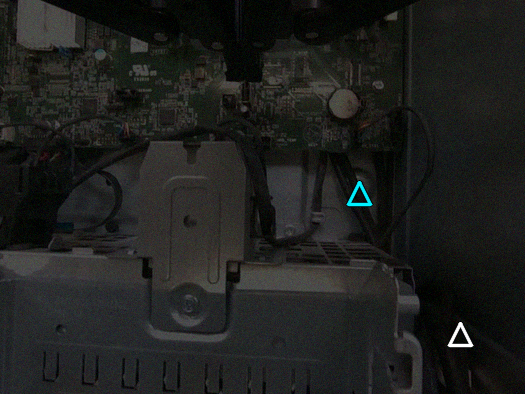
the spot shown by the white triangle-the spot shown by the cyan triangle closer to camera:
spot shown by the white triangle
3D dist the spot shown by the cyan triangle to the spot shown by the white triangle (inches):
4.5
